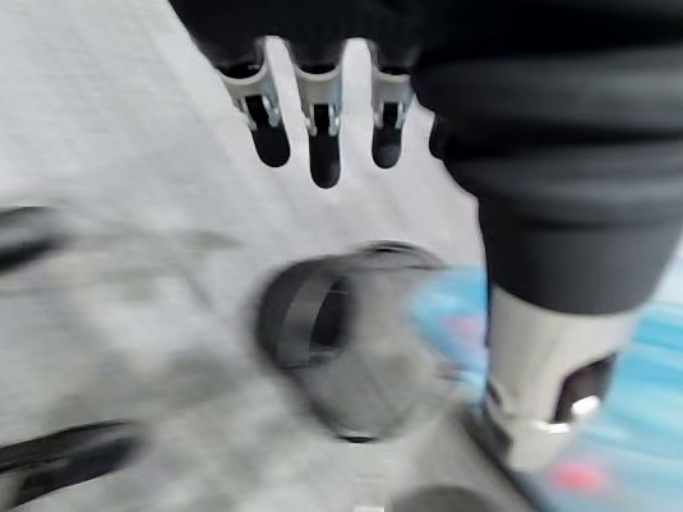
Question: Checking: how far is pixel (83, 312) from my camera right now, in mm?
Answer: about 497 millimeters

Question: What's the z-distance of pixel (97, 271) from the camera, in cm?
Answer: about 51 centimeters

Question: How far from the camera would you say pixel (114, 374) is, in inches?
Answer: about 20 inches

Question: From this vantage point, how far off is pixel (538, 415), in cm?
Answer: about 8 centimeters

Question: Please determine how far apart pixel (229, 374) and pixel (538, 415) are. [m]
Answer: about 0.57 meters

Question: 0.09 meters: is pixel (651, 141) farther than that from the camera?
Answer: nope

